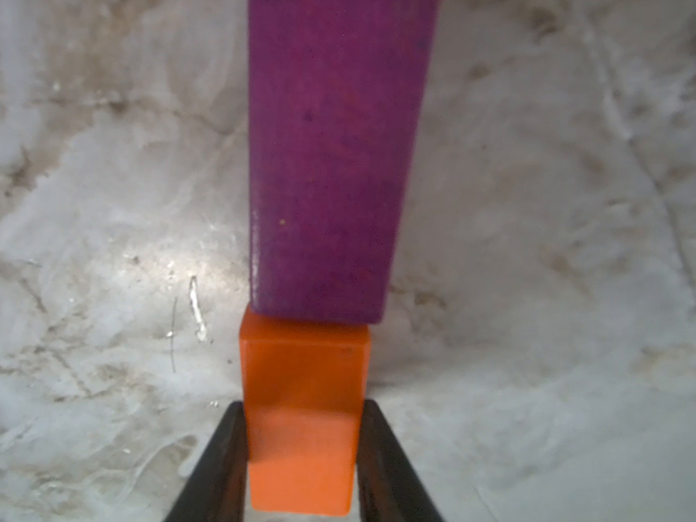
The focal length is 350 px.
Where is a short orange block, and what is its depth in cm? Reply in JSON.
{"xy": [305, 361], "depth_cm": 7.8}
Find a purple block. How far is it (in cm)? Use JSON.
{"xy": [339, 32], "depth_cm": 5.3}
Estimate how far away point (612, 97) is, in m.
0.07
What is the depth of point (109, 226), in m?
0.09
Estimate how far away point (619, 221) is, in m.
0.08
